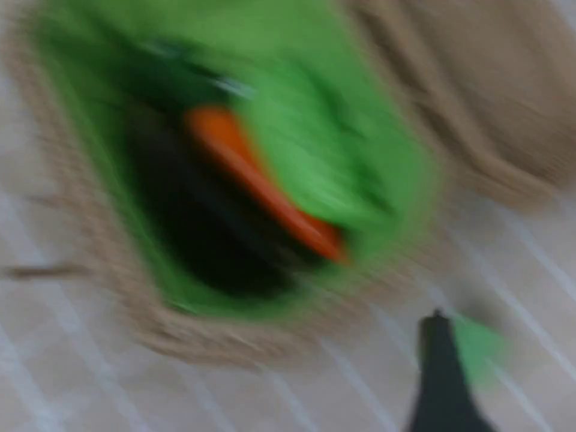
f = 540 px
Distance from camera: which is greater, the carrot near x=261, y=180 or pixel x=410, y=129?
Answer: the carrot near x=261, y=180
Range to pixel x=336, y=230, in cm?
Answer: 31.7 centimeters
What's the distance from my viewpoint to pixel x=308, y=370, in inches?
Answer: 13.4 inches
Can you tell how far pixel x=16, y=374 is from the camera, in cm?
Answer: 35.6 centimeters
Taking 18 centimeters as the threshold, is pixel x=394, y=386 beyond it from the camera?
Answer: yep
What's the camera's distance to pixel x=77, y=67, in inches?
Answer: 12.4 inches
